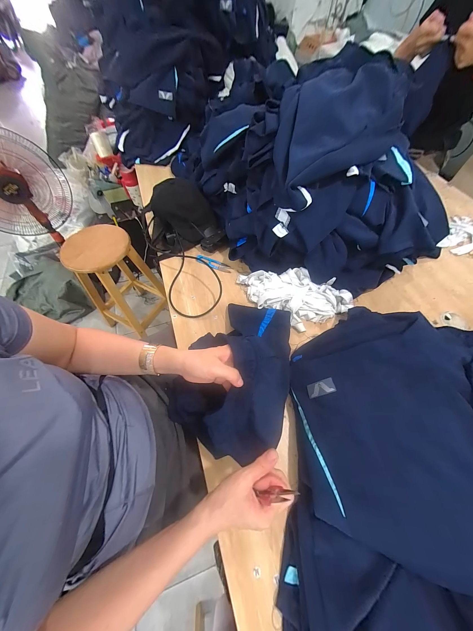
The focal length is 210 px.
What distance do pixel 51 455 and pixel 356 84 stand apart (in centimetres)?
73.7

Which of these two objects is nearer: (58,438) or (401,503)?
(58,438)

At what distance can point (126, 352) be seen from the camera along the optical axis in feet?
1.15

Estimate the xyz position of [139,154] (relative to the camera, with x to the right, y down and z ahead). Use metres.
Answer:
(-0.417, -0.691, 0.910)

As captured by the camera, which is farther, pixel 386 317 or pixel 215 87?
pixel 215 87

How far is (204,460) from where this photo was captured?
0.41m

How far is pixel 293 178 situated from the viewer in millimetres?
402

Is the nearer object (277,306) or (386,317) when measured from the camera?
(386,317)

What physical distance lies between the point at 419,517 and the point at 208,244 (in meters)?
0.68

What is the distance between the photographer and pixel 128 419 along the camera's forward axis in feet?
1.14

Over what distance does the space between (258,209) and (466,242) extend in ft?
2.35

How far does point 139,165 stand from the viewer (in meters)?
0.93

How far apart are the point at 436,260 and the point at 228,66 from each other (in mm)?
1260

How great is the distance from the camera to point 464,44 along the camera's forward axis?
25.63 inches

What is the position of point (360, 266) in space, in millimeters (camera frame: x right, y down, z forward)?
(317, -126, 543)

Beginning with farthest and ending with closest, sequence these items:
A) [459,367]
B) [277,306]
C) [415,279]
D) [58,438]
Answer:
1. [415,279]
2. [277,306]
3. [459,367]
4. [58,438]

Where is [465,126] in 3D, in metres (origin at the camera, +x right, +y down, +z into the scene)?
(0.943, -0.778, 0.875)

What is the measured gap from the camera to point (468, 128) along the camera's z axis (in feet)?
2.90

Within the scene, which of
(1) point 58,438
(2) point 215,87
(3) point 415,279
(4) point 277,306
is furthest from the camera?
(2) point 215,87

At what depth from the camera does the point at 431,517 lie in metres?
0.27

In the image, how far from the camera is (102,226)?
3.093 ft

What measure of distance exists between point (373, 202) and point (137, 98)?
100.0cm

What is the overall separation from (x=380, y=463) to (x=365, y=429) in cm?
4.5
